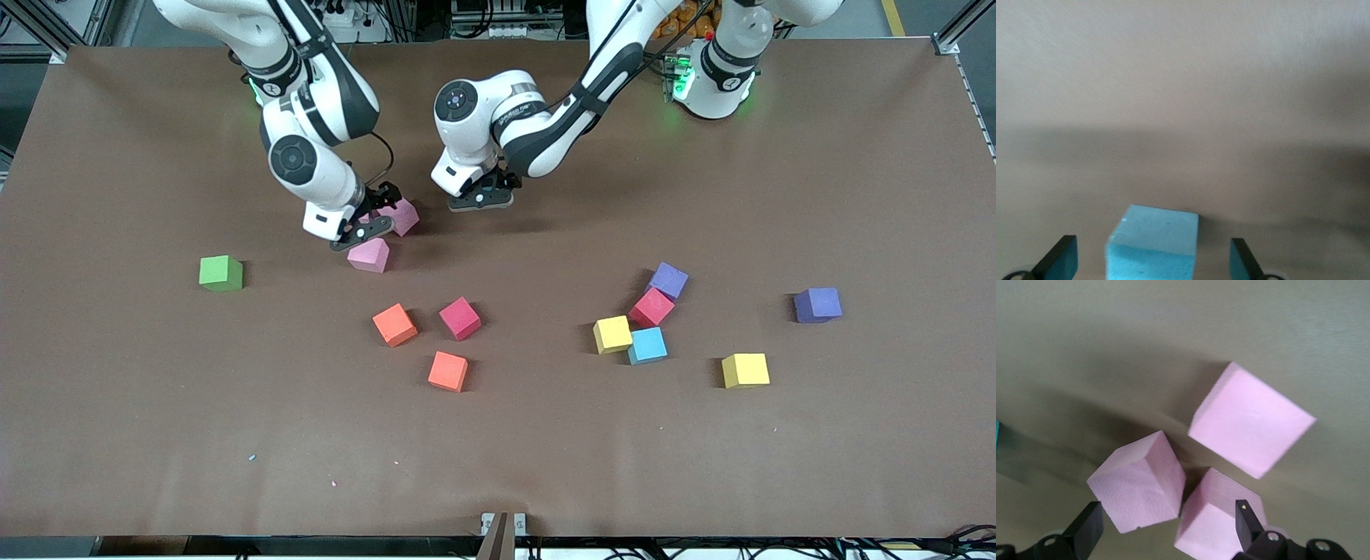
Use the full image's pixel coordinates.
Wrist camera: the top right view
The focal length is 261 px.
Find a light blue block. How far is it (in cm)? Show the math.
Pixel: (1152, 256)
Endpoints: (1105, 256), (1194, 262)
Apparent size = sqrt((1194 - 1105)**2 + (262 - 256)**2) = 89 px
Real size ~ 5.9 cm
Distance = focal length * real size / apparent size = 261 * 5.9 / 89 = 17.3 cm
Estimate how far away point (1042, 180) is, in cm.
23.2
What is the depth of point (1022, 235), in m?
0.248
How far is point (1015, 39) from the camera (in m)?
0.207
